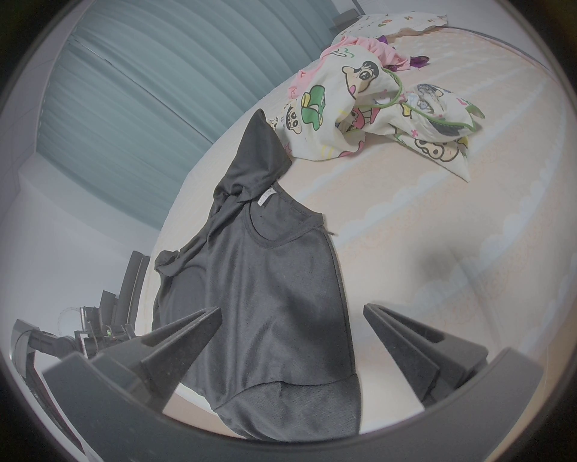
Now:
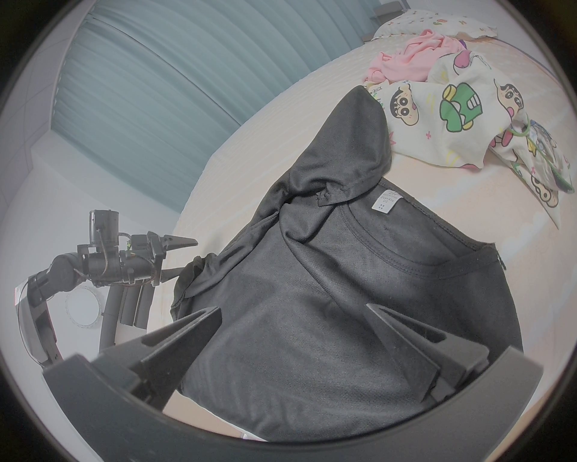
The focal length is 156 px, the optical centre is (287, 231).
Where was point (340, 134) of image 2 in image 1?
[248, 152]
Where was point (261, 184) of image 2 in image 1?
hidden
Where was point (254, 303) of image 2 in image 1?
[198, 283]
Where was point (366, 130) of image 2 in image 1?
[262, 145]
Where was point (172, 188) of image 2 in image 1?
[153, 206]
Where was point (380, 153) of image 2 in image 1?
[272, 163]
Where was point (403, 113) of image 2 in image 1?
[294, 125]
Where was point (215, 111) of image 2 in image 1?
[189, 130]
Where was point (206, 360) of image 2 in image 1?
hidden
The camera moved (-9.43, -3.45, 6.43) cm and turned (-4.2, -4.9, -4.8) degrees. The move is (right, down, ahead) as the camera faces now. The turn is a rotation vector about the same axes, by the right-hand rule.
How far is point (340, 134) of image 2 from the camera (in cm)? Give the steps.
In image 1: (248, 152)
Lens distortion: too large to triangulate
Depth ≈ 15.8 cm
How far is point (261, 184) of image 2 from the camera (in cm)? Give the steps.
In image 1: hidden, so can't triangulate
Depth ≈ 32.8 cm
